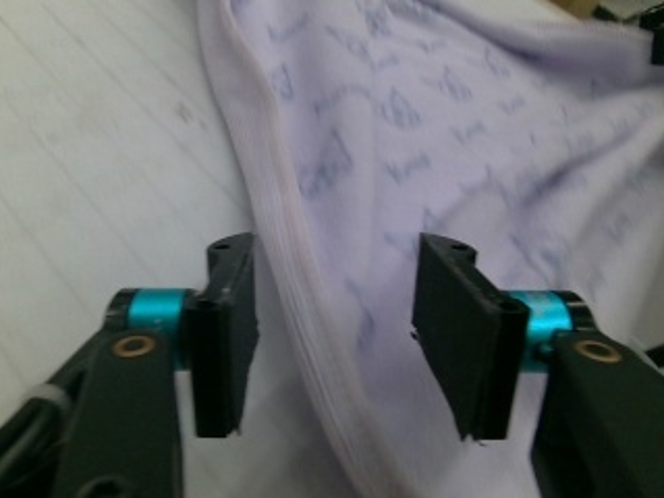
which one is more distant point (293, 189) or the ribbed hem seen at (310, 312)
Point (293, 189)
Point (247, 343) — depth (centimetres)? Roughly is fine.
Roughly 8 centimetres
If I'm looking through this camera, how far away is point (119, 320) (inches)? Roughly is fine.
Roughly 3 inches
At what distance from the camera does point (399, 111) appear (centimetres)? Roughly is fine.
Roughly 22 centimetres
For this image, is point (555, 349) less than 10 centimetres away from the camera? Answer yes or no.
Yes
